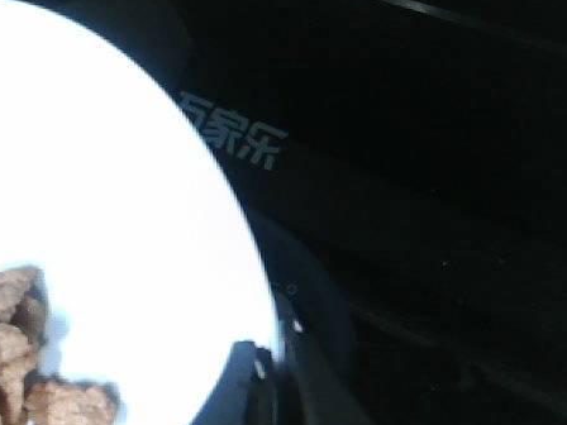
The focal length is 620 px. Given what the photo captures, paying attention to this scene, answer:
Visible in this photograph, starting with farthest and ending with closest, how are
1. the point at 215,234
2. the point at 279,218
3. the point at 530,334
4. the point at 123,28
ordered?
the point at 123,28
the point at 279,218
the point at 530,334
the point at 215,234

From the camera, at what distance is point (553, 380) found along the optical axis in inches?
7.23

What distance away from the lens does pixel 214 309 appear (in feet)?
0.393

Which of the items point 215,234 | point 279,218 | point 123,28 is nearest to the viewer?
point 215,234

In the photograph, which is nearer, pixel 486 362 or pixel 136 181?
pixel 136 181

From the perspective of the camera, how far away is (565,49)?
20.6 centimetres

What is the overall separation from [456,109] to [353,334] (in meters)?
0.081

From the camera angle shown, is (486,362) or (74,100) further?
(486,362)

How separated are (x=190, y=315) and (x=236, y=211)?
0.082ft

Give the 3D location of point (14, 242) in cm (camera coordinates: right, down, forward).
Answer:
(-6.2, 0.7, 14.4)

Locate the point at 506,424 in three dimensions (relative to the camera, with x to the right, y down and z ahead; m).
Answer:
(0.064, 0.061, 0.183)

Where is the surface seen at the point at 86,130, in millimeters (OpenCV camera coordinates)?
(-41, -17, 128)

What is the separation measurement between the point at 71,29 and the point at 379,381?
13.3 centimetres

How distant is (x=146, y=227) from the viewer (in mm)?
127

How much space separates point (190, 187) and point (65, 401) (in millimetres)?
58

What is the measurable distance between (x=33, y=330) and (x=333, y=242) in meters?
0.099

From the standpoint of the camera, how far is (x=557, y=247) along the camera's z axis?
192 millimetres

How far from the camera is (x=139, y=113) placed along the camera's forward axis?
0.402 ft

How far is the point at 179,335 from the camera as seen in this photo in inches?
4.98

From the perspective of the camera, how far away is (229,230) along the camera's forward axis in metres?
0.115

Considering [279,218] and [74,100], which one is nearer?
[74,100]

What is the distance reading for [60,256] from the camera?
0.139 metres
